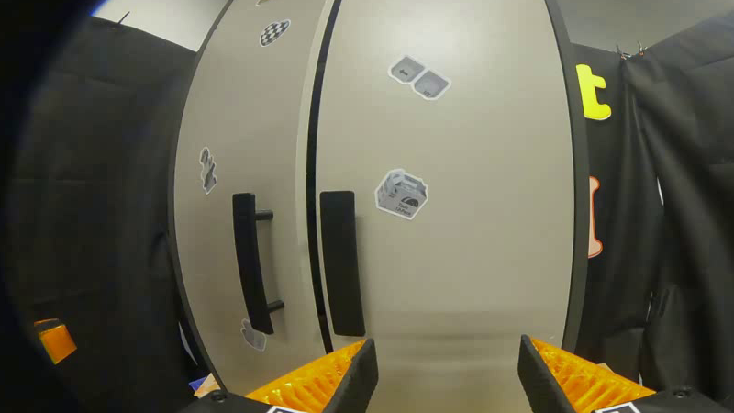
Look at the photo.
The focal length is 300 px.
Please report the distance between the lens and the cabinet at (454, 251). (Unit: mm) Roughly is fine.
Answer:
245
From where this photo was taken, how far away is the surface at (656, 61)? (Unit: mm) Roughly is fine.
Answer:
542
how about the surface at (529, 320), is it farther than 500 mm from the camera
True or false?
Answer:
false
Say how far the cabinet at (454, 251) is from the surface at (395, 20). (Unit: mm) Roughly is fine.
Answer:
267
